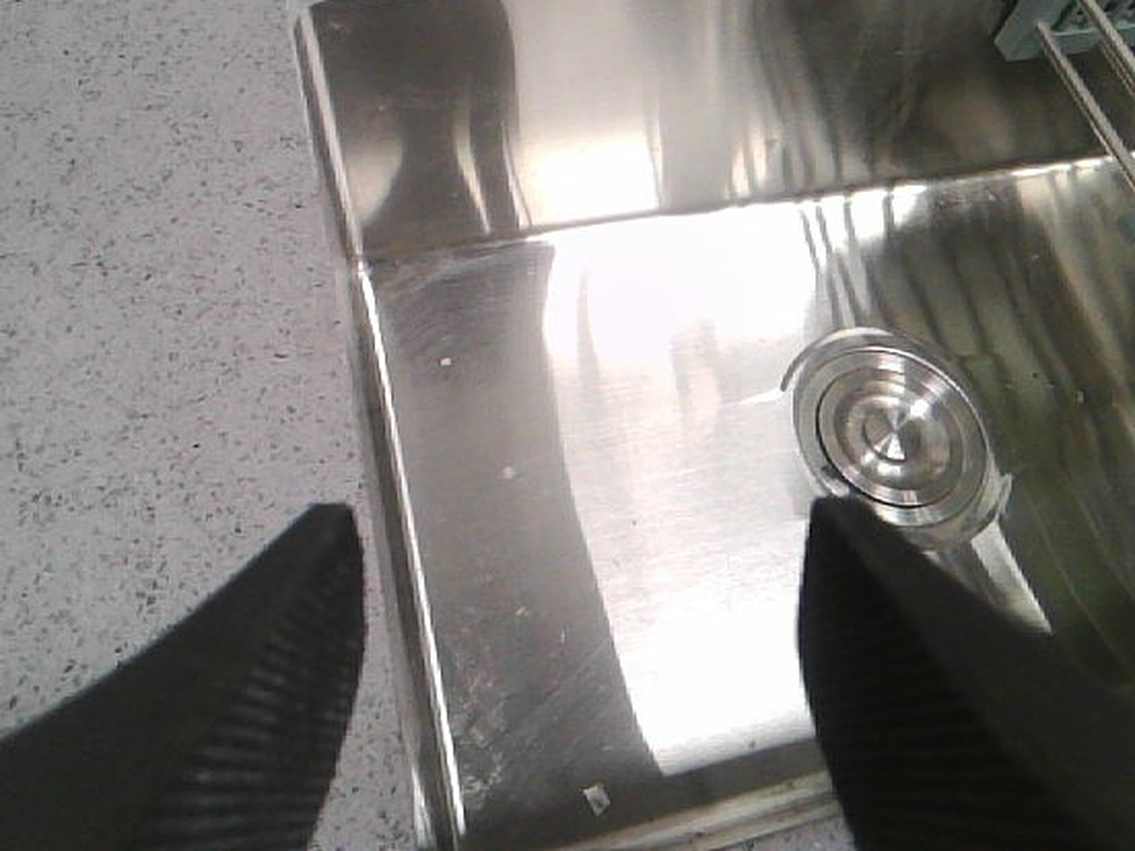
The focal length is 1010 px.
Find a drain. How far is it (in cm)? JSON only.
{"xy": [890, 429], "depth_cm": 58.7}
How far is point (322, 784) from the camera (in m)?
0.10
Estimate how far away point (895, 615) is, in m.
0.09
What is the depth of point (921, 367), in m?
0.61
